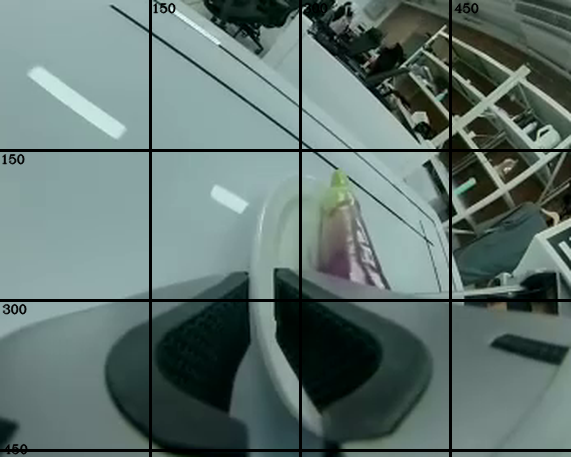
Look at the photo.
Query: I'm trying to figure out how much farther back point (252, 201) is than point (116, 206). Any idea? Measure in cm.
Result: 7.1 cm
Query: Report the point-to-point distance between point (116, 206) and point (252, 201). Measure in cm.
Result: 9.7 cm
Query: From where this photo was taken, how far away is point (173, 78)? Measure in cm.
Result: 17.7 cm
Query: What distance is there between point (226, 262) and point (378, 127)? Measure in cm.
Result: 39.5 cm
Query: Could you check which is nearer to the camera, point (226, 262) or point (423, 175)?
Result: point (226, 262)
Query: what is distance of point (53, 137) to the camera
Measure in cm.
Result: 9.7 cm
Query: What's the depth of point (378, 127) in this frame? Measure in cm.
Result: 42.0 cm
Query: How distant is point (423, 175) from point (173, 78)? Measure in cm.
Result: 291.9 cm
